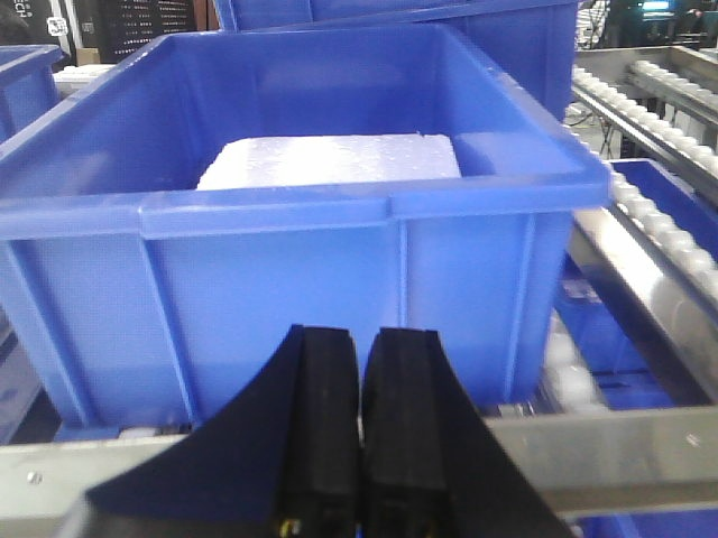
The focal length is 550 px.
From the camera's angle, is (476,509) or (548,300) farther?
(548,300)

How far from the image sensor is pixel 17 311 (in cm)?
31.9

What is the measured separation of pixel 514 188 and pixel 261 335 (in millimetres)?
169

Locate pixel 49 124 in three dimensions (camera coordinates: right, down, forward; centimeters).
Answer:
(-19.5, -7.8, 36.9)

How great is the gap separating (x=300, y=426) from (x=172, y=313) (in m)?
0.257

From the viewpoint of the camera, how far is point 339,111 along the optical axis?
71.6 centimetres

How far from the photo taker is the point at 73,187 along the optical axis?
39.0 cm

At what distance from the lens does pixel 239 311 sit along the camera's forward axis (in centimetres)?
32.5

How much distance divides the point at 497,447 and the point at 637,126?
969mm

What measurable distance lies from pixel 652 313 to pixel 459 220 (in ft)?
0.782

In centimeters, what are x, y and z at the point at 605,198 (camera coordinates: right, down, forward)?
(12.8, -2.2, 27.6)

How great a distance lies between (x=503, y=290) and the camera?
0.324 meters

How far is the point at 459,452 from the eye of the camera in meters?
0.080

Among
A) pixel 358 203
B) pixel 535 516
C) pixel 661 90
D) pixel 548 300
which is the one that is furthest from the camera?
pixel 661 90

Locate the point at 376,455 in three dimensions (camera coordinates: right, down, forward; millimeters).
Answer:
(4, 30, 79)

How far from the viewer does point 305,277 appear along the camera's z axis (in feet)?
1.024

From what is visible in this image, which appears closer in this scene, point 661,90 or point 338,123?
point 338,123

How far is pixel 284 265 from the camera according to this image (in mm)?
307

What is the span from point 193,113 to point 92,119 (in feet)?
0.929

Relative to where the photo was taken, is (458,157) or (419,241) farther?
(458,157)

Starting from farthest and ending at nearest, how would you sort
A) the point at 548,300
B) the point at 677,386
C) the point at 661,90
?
the point at 661,90
the point at 677,386
the point at 548,300

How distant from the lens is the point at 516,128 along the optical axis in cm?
37.7

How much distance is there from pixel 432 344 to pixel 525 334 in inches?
9.95
